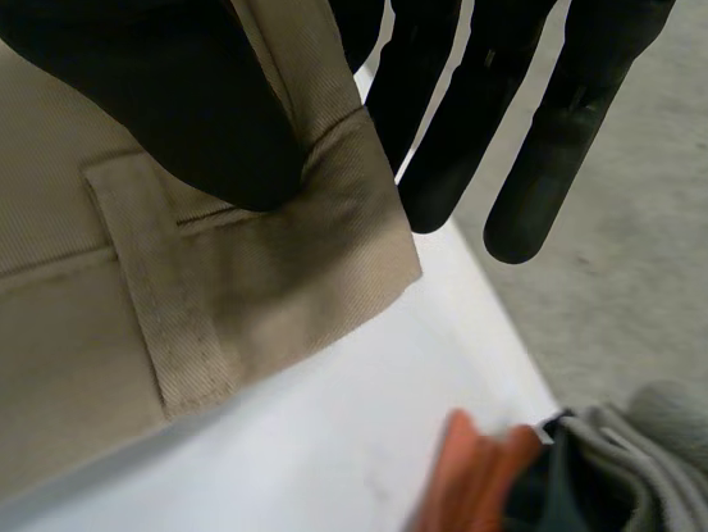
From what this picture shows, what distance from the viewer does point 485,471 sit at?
13.12 inches

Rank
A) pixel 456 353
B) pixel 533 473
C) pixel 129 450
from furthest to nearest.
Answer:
pixel 456 353 → pixel 533 473 → pixel 129 450

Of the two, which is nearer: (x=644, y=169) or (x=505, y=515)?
(x=505, y=515)

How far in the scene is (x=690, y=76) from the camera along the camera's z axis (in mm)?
486

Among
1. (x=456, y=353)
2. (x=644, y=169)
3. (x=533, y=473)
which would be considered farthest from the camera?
(x=644, y=169)

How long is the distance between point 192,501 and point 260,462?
3.7 cm

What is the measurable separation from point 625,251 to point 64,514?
55.7 cm

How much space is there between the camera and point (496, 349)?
0.528 metres

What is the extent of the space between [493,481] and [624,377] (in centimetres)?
34.3

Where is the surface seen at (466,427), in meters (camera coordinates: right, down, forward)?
(0.080, 0.115, 0.363)

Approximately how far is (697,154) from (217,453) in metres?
0.532

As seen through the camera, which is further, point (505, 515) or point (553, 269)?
point (553, 269)

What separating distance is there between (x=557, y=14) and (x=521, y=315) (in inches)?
13.44

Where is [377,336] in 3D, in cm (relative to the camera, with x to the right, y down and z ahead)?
(1.6, 4.7, 34.4)

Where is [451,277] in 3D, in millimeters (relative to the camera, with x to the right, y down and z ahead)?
(100, 11, 519)

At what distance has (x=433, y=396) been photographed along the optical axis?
36.8cm

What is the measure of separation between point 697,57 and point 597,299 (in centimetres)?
26.7

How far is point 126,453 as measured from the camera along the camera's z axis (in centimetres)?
17.8

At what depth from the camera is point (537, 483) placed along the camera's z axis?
0.285 metres

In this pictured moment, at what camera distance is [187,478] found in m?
0.192

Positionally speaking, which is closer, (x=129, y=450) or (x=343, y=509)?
(x=129, y=450)

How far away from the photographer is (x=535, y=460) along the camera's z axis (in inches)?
12.48

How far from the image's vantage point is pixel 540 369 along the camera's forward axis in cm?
61.7
